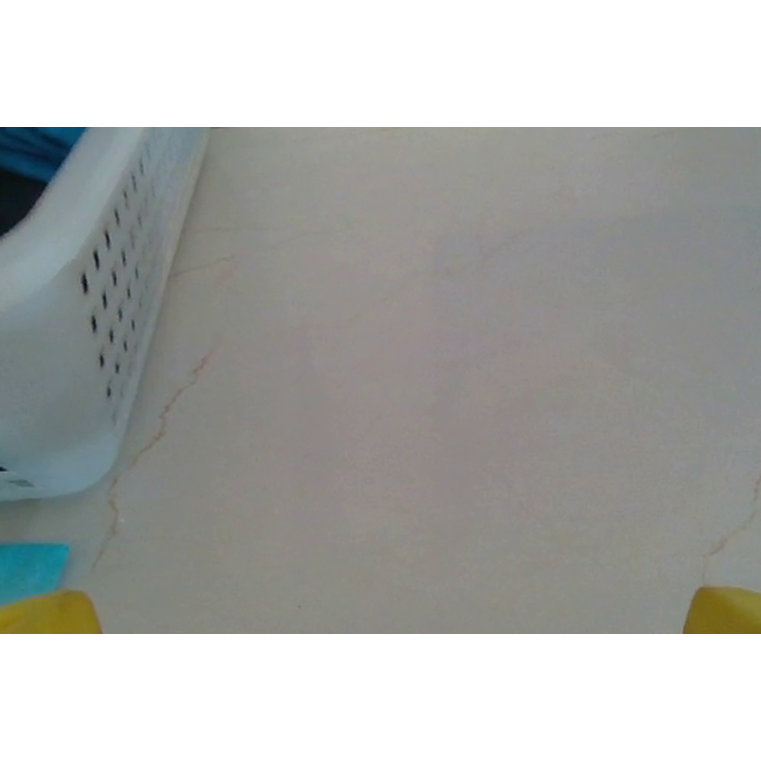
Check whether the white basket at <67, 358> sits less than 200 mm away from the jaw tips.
Yes
